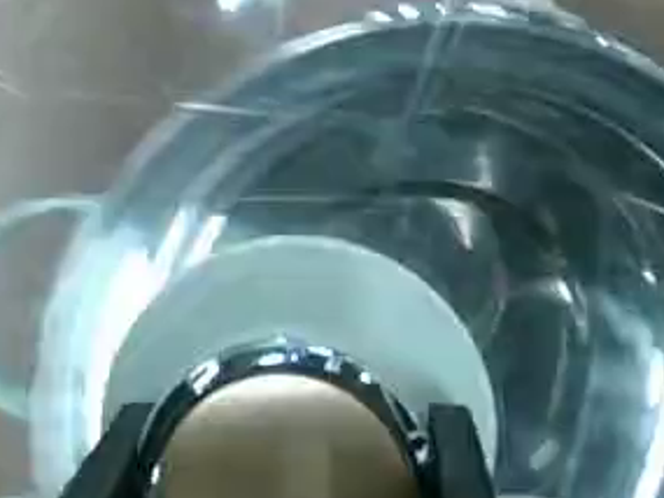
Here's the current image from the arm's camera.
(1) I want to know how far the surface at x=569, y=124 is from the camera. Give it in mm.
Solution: Roughly 237 mm.
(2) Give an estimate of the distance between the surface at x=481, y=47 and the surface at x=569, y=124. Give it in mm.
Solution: About 31 mm.
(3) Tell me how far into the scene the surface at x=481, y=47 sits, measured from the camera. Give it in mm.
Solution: I'd estimate 234 mm.
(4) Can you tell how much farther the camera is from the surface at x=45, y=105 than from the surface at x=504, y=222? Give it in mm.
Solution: Roughly 106 mm farther from the camera.
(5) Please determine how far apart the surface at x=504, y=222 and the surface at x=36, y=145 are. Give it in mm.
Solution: Roughly 207 mm in a straight line.
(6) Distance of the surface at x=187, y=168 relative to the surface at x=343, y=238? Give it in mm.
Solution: roughly 50 mm
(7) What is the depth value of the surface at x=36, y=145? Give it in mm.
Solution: Roughly 372 mm.
